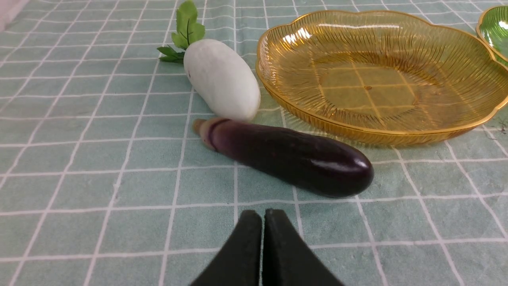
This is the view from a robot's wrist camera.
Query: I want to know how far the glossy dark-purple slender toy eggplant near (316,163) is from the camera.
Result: 9.9 inches
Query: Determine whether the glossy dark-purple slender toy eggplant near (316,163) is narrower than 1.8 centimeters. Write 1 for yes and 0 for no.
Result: 0
